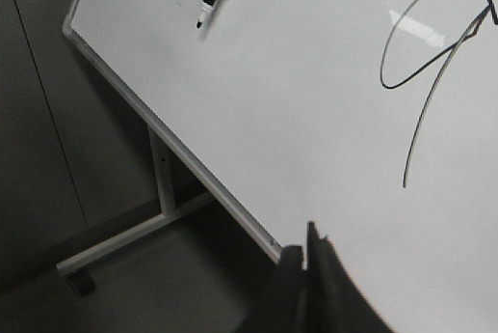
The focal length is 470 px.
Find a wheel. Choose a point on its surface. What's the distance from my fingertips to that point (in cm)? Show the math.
Where the fingertips would meet: pixel (313, 280), depth ≈ 11.7 cm
Wheel: pixel (80, 281), depth ≈ 118.2 cm
Forward = object depth - fingertip depth = 118.2 - 11.7 = 106.5 cm
Right of the fingertips ≈ -54.9 cm
Down from the fingertips ≈ 29.2 cm
Straight-line distance = √(forward² + right² + down²) = √(106.5² + (-54.9)² + 29.2²) = 123.3 cm
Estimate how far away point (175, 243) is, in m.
1.336
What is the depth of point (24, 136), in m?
0.932
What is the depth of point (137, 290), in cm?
121.9
